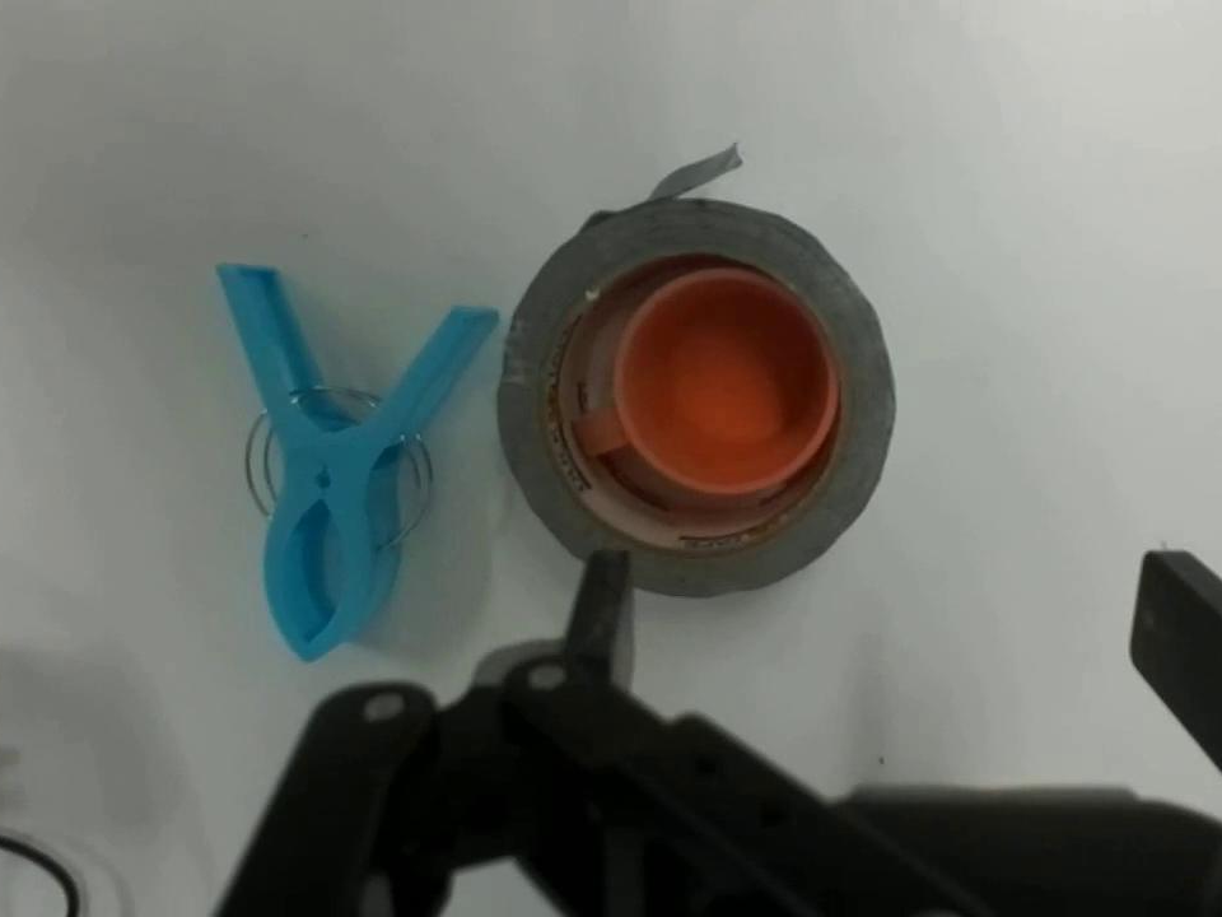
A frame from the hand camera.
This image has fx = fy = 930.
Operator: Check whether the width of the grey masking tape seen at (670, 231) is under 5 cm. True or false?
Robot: False.
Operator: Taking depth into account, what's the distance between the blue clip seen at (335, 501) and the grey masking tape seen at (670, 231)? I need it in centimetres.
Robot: 13.4 cm.
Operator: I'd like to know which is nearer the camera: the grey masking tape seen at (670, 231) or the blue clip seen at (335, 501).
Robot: The grey masking tape.
